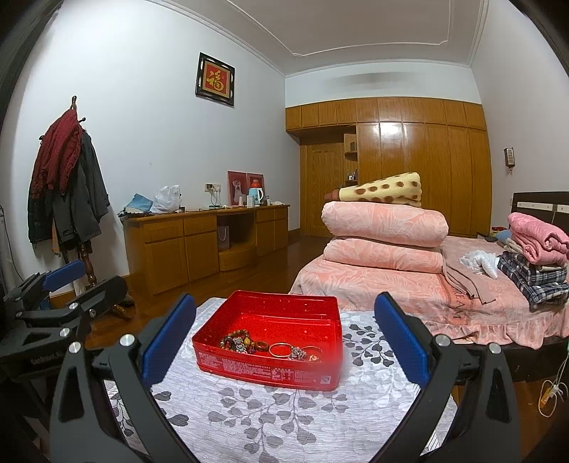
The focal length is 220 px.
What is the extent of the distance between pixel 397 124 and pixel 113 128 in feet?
11.91

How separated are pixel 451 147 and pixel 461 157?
210mm

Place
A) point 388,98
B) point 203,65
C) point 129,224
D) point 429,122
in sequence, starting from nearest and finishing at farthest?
point 129,224, point 203,65, point 429,122, point 388,98

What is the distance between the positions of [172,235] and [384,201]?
59.25 inches

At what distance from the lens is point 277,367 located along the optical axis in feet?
0.92

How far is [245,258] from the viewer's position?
2278 millimetres

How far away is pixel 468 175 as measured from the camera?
2.33 meters

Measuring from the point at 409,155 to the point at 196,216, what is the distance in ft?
9.88

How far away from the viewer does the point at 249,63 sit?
261.7 centimetres

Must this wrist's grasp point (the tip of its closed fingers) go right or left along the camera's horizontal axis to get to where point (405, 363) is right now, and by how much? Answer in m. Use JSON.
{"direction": "right", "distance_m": 0.051}

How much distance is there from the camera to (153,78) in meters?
1.48

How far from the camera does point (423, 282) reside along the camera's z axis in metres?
0.81

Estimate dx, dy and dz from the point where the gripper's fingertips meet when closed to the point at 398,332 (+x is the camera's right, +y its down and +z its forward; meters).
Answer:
(0.050, 0.008, -0.047)

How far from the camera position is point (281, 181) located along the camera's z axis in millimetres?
3734

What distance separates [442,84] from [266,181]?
3.48m

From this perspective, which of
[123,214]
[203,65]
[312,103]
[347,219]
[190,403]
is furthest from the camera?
[312,103]

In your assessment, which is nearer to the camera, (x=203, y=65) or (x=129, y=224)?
(x=129, y=224)

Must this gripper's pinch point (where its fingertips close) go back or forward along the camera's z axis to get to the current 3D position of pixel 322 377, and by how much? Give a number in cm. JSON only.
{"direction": "forward", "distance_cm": 14.4}

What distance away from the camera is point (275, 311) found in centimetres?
51.0

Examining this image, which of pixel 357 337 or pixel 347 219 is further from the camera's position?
pixel 347 219

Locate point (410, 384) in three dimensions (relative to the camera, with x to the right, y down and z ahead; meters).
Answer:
(0.209, 0.251, 0.255)

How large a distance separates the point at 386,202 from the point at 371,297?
1.574 feet

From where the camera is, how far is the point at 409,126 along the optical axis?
2682 millimetres

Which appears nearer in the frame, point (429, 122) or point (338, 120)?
point (429, 122)

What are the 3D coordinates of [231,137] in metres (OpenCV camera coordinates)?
(-0.708, -1.263, 2.614)

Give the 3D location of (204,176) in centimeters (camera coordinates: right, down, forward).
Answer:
(-92.7, -65.5, 232.8)

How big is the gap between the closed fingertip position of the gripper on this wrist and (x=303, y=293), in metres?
0.84
